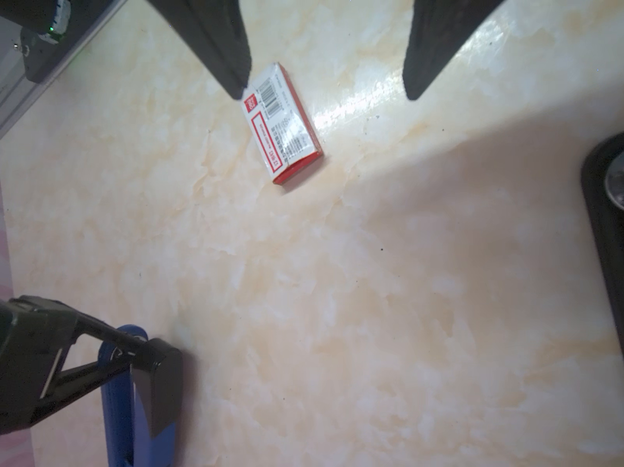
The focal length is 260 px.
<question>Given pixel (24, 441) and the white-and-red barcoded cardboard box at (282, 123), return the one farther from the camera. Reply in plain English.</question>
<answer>I'd go with pixel (24, 441).</answer>
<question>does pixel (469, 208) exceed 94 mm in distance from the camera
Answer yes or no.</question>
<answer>yes</answer>
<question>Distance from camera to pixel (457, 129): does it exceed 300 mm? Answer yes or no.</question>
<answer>no</answer>
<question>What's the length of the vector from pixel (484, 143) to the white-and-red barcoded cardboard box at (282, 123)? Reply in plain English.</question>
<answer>Looks like 123 mm.</answer>
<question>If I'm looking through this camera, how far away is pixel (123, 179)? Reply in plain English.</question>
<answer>288 mm from the camera.</answer>
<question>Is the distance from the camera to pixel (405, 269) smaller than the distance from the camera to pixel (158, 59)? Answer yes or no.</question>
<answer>yes</answer>
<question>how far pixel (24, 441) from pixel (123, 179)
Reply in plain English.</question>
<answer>Somewhere around 465 mm.</answer>
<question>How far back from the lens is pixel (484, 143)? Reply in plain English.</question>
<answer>The camera is 135 mm from pixel (484, 143).</answer>
